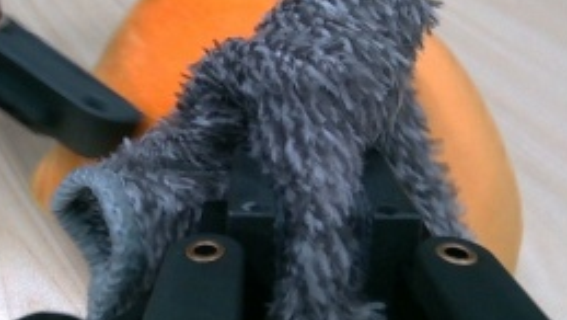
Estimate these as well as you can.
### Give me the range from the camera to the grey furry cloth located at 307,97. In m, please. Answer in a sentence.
The camera sees the grey furry cloth located at 307,97 at a depth of 0.080 m.

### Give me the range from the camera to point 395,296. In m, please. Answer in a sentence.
The camera sees point 395,296 at a depth of 0.076 m.

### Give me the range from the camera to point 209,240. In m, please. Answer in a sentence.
The camera sees point 209,240 at a depth of 0.072 m.

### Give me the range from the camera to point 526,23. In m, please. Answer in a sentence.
The camera sees point 526,23 at a depth of 0.324 m.

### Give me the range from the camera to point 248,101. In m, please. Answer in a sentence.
The camera sees point 248,101 at a depth of 0.084 m.

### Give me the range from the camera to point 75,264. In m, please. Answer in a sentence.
The camera sees point 75,264 at a depth of 0.187 m.

